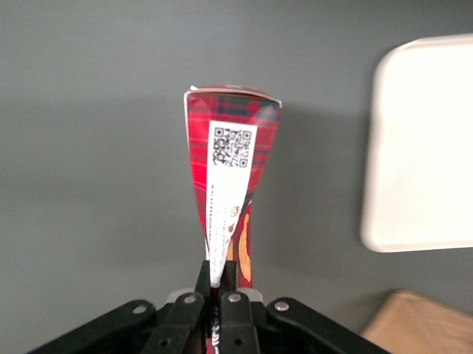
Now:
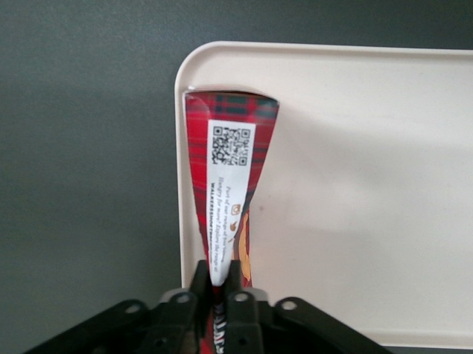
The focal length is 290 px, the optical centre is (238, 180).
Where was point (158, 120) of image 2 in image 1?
[363, 99]
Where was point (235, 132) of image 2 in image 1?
moved
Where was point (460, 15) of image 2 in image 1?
out of view
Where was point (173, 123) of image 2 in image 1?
[373, 99]
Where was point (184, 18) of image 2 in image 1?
[389, 25]
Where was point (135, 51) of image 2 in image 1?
[352, 52]
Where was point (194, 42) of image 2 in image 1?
[394, 41]
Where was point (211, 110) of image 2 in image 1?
moved
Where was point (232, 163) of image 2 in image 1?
moved
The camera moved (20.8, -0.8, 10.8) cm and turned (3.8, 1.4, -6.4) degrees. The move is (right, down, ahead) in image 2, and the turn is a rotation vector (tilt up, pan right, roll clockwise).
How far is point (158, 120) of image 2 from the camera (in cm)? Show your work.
Match in image 1: (363, 99)
Lens distortion: small
With the camera's turn undone = (363, 99) rotated by (-3.8, -1.4, 6.4) degrees = (360, 134)
Disparity in x = 360 - 158 = 202 px
Pixels from centre = 360 - 238 = 122 px
Depth = (focal length * move right - pixels from centre * move ahead) / disparity = (290 * 20.8 - 122 * 10.8) / 202 = (6032 - 1317.6) / 202 = 4714.4 / 202 = 23.3 cm
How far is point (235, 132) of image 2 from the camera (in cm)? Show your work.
Match in image 1: it moved, so can't triangulate
Estimated depth: about 12.4 cm
